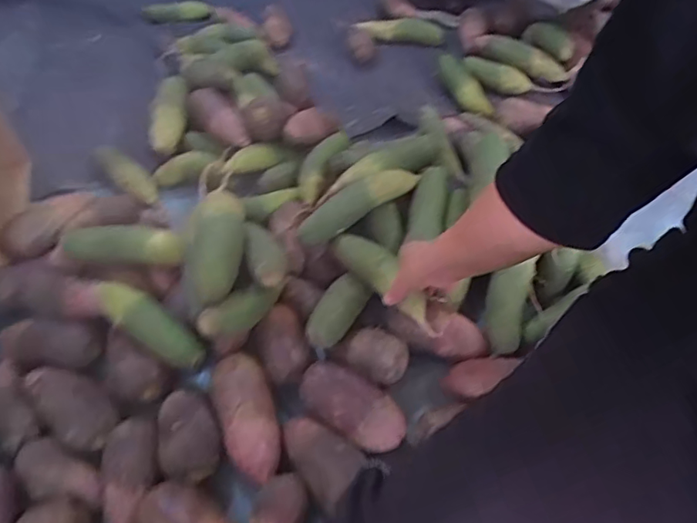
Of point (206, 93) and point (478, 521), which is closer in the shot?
point (478, 521)

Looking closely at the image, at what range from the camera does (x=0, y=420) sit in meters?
0.723

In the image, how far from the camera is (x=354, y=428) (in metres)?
0.655

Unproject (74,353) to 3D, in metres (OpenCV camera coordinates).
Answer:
(-0.389, 0.131, 0.779)

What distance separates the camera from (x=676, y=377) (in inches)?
12.63

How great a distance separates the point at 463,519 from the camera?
0.880 ft

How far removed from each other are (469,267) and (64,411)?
1.710 feet

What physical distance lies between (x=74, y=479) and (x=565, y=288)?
2.303 feet

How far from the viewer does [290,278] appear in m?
0.814

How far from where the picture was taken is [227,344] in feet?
2.452

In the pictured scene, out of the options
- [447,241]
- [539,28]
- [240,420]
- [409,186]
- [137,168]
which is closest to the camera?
[447,241]

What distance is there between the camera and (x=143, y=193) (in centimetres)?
102.8

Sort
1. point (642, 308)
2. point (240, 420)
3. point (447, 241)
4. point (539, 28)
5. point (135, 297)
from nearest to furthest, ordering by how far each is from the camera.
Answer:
point (642, 308) < point (447, 241) < point (240, 420) < point (135, 297) < point (539, 28)

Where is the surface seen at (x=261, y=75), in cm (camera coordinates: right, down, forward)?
(-19.8, -42.6, 123.0)

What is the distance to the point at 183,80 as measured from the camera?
42.96 inches

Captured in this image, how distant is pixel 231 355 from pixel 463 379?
0.307 meters

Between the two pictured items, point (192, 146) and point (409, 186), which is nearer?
point (409, 186)

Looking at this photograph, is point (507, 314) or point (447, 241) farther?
point (507, 314)

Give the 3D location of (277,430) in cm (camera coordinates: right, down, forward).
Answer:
(-8.7, 20.8, 65.6)

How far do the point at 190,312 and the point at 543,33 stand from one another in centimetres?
101.8

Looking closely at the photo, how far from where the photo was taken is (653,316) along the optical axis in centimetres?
33.5

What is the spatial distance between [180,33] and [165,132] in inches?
21.78

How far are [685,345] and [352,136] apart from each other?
0.874m
